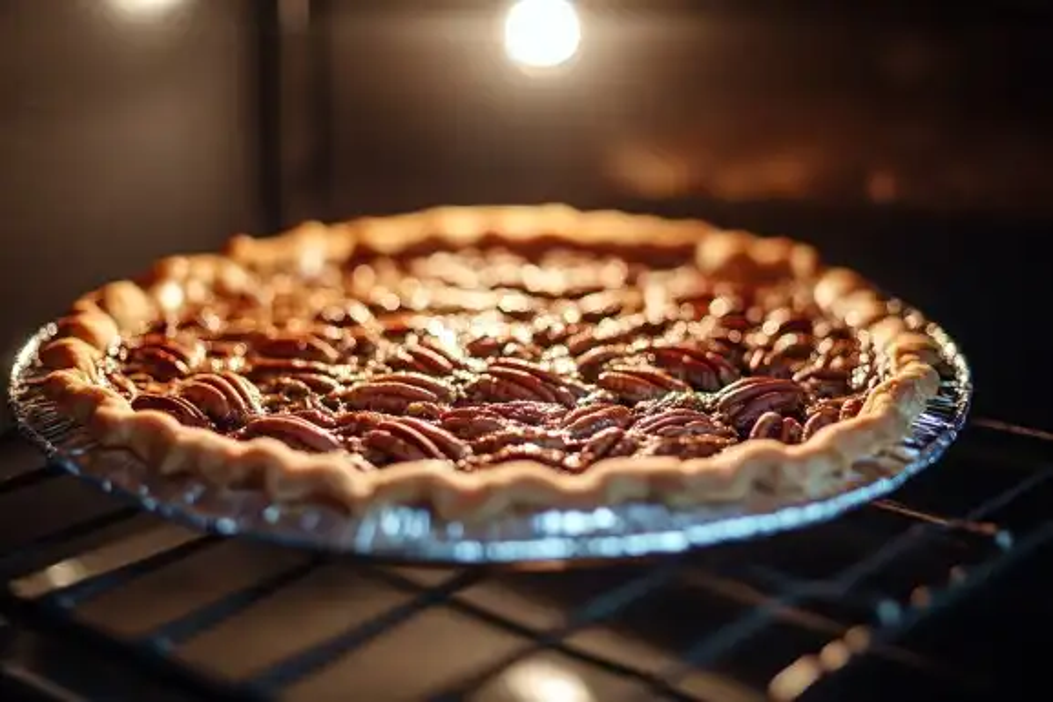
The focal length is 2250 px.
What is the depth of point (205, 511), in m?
0.522
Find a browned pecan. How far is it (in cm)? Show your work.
Position in the image: (292, 433)
Opposite edges: (245, 425), (342, 445)
Span in pixels = √((342 − 245)² + (445 − 425)²) = 99 px
True span ≈ 2.5 cm
Depth = focal length × true span / span in pixels = 2250 × 2.5 / 99 = 56.8 cm
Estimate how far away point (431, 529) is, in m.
0.517
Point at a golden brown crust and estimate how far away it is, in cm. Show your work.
Position in the image: (515, 474)
Opposite edges: (41, 358), (938, 380)
Span in pixels = √((938 − 41)² + (380 − 358)²) = 897 px
True span ≈ 22.7 cm
Depth = focal length × true span / span in pixels = 2250 × 22.7 / 897 = 56.9 cm
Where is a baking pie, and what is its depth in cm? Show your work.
Position in the image: (500, 367)
Opposite edges: (41, 360), (938, 360)
Span in pixels = 938 − 41 = 897 px
True span ≈ 25.3 cm
Depth = focal length × true span / span in pixels = 2250 × 25.3 / 897 = 63.5 cm
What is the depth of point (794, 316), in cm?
67.3
